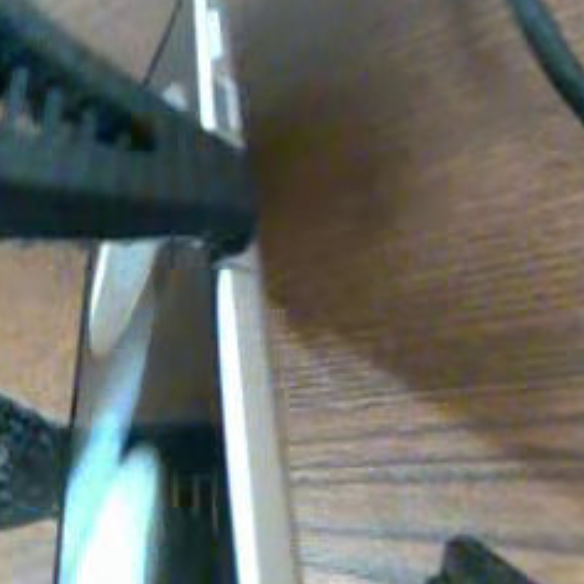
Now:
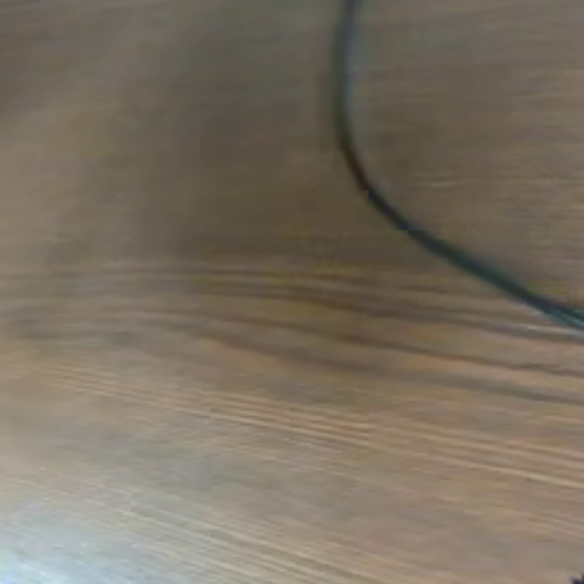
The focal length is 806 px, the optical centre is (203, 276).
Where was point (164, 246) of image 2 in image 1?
hidden
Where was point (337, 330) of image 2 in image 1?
out of view
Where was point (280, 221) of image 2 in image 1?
[442, 306]
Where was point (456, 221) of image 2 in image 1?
out of view
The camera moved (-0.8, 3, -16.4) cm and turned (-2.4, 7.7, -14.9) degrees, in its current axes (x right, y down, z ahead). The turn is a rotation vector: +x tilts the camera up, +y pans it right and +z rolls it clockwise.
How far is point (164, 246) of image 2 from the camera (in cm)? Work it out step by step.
Match in image 1: hidden, so can't triangulate
Depth: about 35.4 cm
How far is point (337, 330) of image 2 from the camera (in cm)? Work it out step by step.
Match in image 1: out of view, so can't triangulate
Depth: about 29.8 cm
